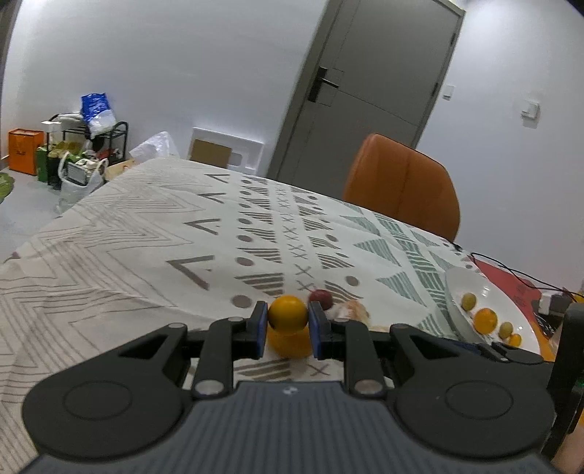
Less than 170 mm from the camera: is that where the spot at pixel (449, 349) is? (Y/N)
Y
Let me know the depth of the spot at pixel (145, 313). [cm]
18.6 cm
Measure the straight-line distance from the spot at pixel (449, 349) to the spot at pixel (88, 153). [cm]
190.1 cm
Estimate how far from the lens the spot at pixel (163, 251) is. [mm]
247 mm
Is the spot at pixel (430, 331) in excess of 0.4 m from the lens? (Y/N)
N
